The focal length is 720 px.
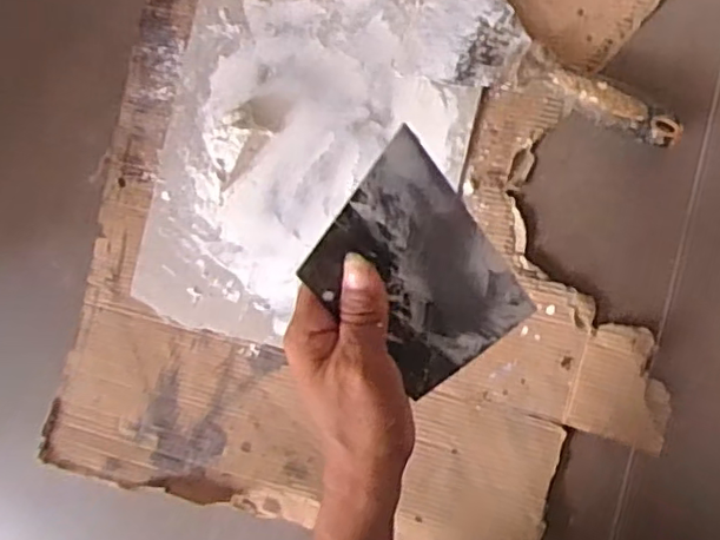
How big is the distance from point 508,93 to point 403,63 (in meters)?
0.083

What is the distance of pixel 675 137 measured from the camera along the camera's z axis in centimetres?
47.7

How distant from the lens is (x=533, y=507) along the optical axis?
1.716 feet

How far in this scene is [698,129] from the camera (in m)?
0.499

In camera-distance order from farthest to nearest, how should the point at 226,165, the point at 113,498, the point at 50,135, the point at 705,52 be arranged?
1. the point at 50,135
2. the point at 113,498
3. the point at 226,165
4. the point at 705,52

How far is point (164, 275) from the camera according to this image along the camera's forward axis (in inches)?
23.31

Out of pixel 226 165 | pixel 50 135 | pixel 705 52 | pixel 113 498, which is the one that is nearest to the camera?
pixel 705 52

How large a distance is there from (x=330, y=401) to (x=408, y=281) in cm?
8.5

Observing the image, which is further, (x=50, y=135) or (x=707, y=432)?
(x=50, y=135)

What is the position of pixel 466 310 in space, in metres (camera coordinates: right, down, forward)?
(0.064, 0.024, 0.433)

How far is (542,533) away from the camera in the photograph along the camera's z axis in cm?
51.8

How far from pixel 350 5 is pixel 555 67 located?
0.544ft

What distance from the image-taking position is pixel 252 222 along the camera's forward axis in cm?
57.4

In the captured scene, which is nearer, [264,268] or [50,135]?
[264,268]

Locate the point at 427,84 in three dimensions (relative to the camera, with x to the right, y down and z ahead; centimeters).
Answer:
(5.0, -13.9, 54.0)

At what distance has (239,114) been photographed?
1.845 feet

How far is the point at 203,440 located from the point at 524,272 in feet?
0.926

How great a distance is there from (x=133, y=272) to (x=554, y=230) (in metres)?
0.338

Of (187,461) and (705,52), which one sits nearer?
(705,52)

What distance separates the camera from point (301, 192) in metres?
0.565

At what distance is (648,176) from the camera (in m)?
0.505

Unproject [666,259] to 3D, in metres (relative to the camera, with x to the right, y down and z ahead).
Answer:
(0.219, -0.007, 0.504)

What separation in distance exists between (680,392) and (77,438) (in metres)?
0.474
